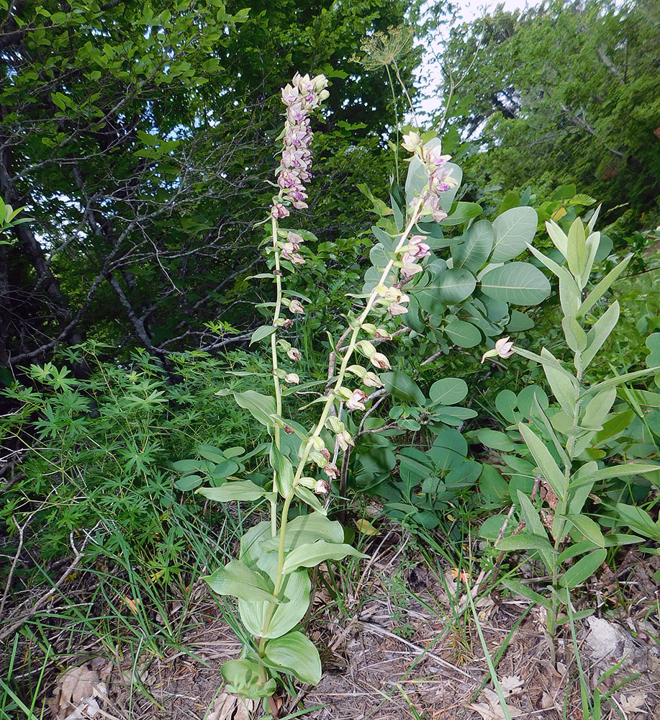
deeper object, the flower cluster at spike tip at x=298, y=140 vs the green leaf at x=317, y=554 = flower cluster at spike tip
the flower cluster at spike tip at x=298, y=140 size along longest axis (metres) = 0.138
